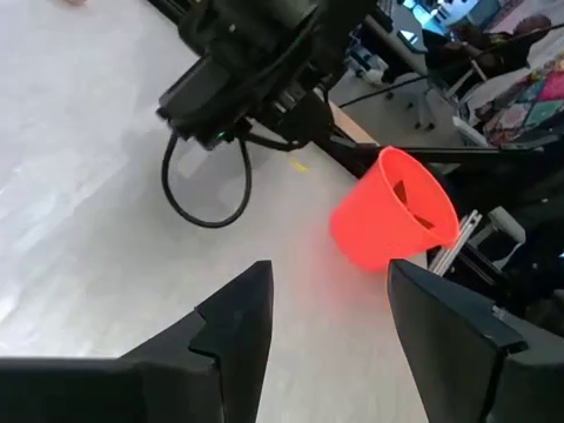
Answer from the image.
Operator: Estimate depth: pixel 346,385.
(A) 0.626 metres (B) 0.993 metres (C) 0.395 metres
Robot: C
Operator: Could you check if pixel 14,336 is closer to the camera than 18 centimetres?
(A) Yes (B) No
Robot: B
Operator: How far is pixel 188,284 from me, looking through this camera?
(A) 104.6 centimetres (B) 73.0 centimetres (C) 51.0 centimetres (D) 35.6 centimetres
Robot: D
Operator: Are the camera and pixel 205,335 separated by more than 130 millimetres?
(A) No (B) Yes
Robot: A
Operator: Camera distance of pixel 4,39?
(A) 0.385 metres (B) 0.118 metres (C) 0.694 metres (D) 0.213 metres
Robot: A
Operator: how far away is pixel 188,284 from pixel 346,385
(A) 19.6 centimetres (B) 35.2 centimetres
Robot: A
